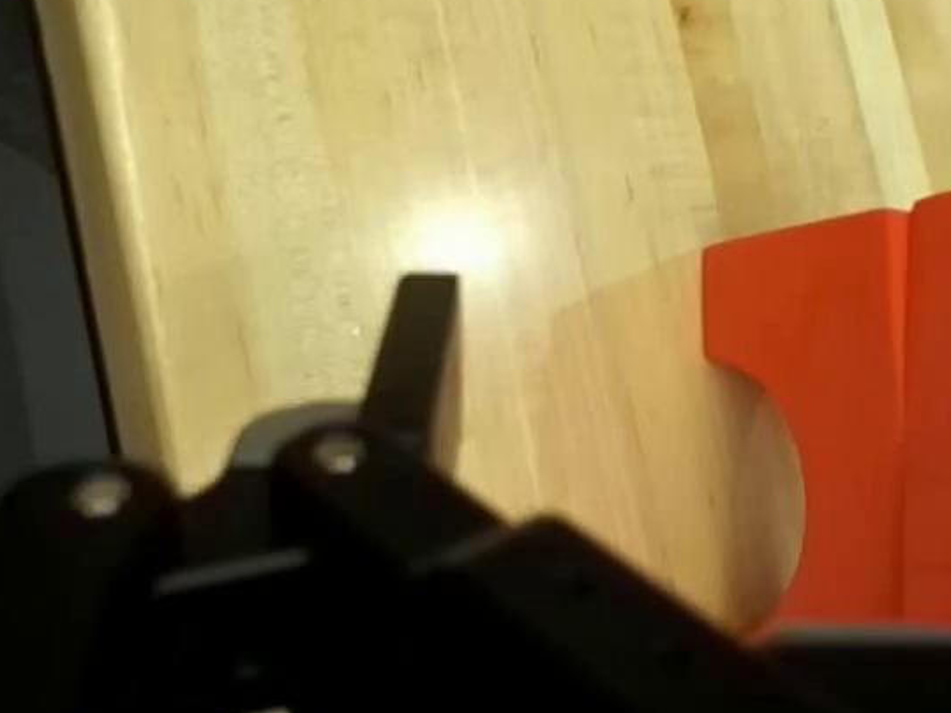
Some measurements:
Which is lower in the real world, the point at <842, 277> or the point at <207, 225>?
The point at <207, 225> is lower.
